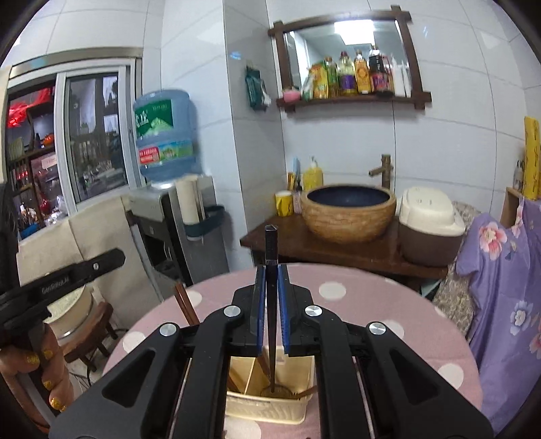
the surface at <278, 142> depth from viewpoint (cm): 104.3
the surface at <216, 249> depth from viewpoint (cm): 97.0
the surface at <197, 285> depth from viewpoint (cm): 56.7
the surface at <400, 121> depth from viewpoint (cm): 74.5
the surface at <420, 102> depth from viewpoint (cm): 62.5
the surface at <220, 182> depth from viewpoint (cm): 87.8
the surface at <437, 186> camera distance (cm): 75.6
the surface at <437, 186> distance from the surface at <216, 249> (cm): 112.2
